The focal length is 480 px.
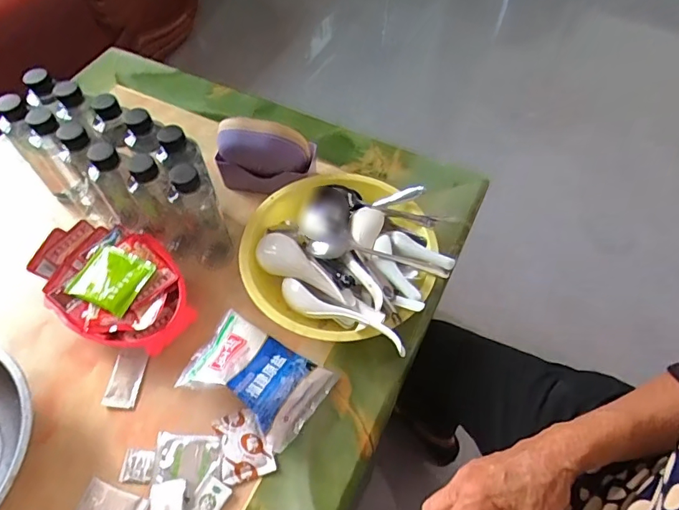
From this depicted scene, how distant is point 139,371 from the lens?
598 mm

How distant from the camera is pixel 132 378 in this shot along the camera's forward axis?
59.4 centimetres

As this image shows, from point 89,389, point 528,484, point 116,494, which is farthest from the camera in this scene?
point 89,389

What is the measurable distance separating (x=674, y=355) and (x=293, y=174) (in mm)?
1288

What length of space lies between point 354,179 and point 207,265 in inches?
9.80

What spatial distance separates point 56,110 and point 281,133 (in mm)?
299

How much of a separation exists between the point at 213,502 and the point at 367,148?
0.566 meters

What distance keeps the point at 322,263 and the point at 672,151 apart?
1.304 meters

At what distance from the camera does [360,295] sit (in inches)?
23.81

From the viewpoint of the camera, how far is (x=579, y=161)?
132.5 cm

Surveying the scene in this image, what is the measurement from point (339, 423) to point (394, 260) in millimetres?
208

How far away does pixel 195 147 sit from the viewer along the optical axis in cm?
62.5

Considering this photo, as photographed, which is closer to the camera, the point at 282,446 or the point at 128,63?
the point at 282,446

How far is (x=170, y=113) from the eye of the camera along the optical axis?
34.08 inches

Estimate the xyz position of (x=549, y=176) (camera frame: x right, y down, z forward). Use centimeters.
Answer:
(57.6, -21.5, 131.9)

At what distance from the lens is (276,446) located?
20.83 inches

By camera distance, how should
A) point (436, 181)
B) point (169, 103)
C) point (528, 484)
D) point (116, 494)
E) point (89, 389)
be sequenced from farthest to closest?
point (169, 103), point (436, 181), point (89, 389), point (116, 494), point (528, 484)

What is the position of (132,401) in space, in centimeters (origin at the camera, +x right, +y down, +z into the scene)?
(-25.1, 17.7, 58.3)

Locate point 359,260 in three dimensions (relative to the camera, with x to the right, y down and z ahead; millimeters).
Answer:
(25, 7, 615)

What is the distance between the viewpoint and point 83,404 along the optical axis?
0.578 meters

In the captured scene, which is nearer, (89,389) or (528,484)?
(528,484)

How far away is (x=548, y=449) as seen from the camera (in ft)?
1.165

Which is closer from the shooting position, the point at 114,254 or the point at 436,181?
the point at 114,254
